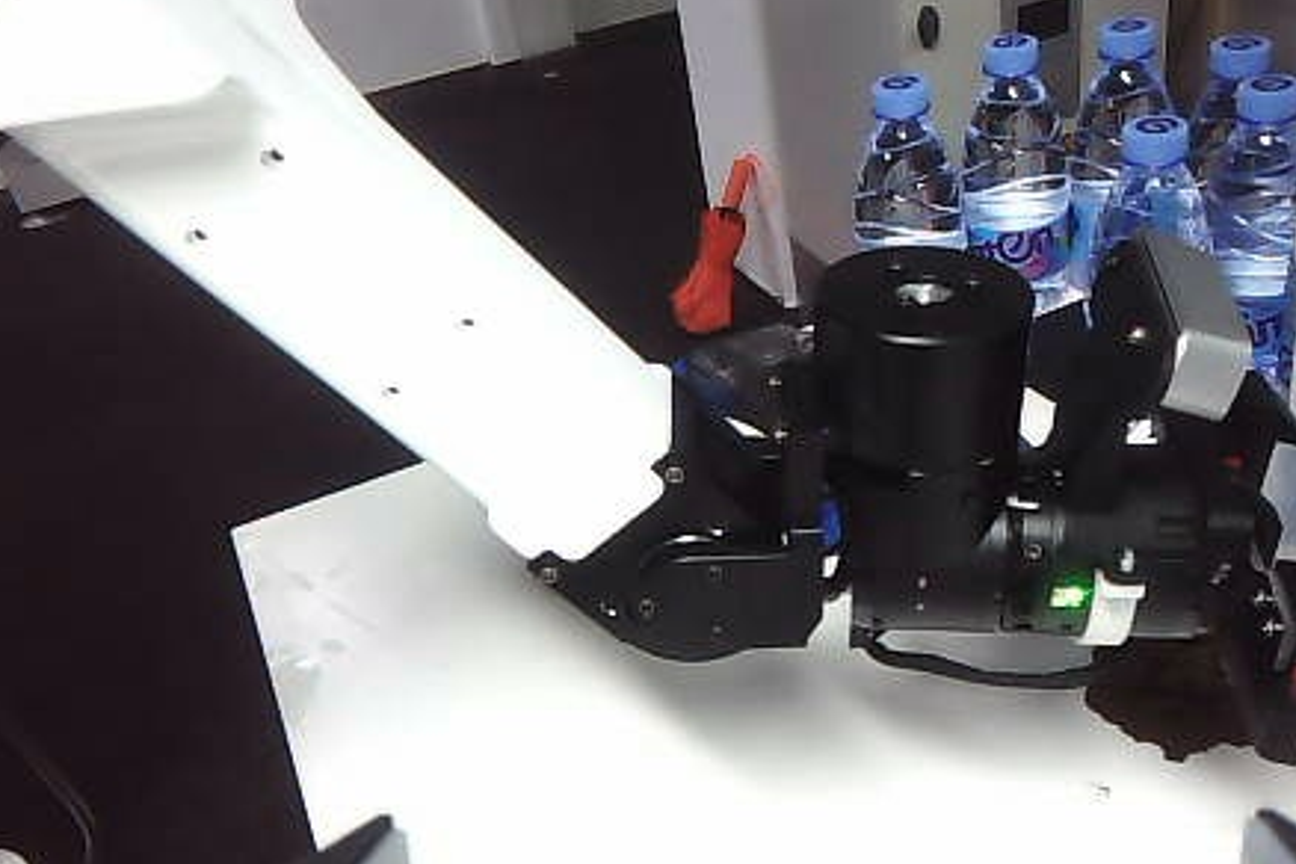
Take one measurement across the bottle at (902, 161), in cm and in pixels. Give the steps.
True span: about 5.0 cm
Endpoints: (862, 161), (948, 161)
Span in pixels = 948 - 862 = 86 px
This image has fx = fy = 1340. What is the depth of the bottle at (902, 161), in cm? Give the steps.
Depth = focal length * true span / span in pixels = 1340 * 5.0 / 86 = 77.9 cm
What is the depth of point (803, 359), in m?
0.39
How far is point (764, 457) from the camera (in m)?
0.41
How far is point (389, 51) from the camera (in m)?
3.81
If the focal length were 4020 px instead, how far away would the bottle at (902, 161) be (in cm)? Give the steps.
Depth = focal length * true span / span in pixels = 4020 * 5.0 / 86 = 233.7 cm
